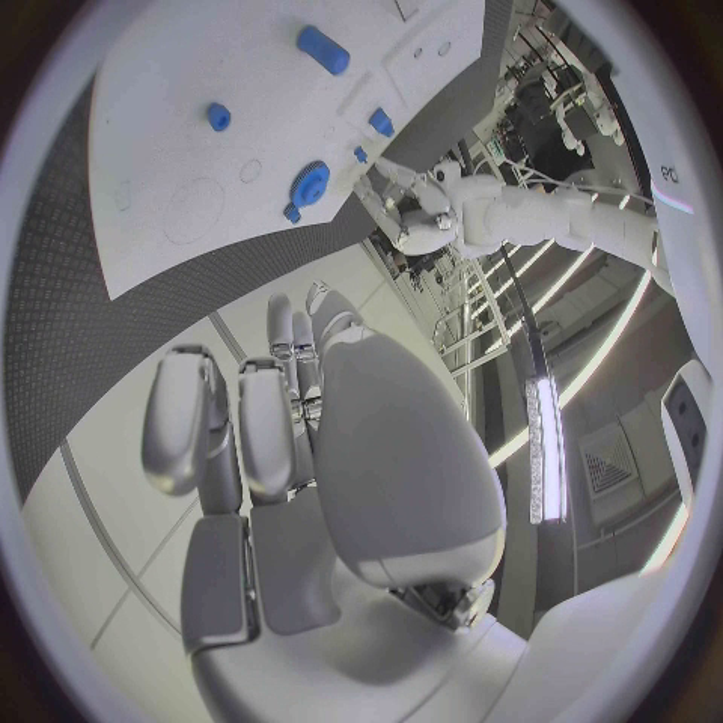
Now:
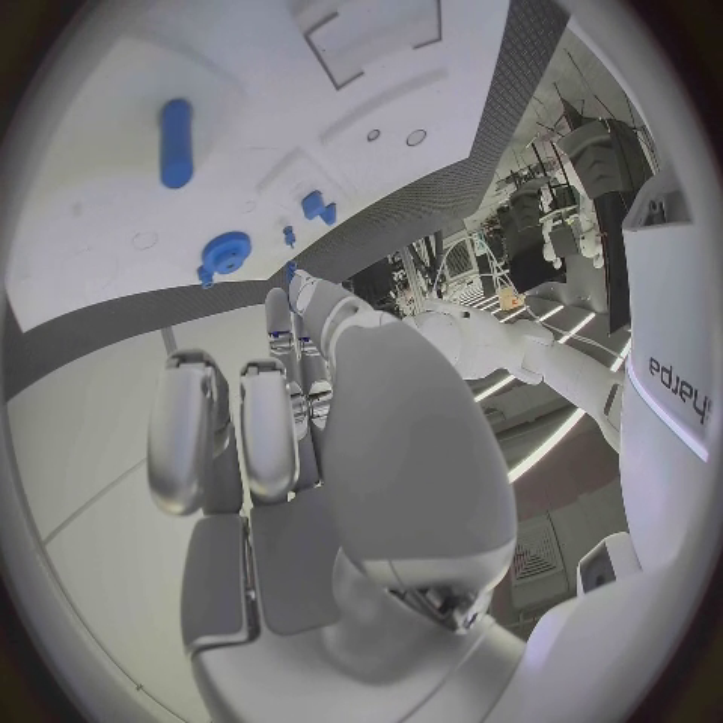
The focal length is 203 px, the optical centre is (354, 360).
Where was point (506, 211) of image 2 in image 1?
[515, 109]
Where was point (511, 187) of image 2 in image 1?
[512, 82]
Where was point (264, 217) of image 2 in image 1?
[339, 142]
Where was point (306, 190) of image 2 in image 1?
[372, 108]
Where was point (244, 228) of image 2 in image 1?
[325, 155]
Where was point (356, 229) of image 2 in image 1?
[401, 150]
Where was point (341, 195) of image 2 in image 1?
[397, 108]
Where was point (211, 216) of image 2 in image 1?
[302, 141]
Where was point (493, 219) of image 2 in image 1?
[503, 121]
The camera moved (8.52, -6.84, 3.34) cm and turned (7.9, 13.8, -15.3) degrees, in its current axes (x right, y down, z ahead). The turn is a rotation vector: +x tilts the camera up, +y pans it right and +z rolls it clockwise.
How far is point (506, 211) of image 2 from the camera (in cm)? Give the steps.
Match in image 1: (515, 109)
Lens distortion: too large to triangulate
Depth ≈ 178.0 cm
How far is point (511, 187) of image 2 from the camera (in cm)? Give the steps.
Match in image 1: (512, 82)
Lens distortion: too large to triangulate
Depth ≈ 130.0 cm
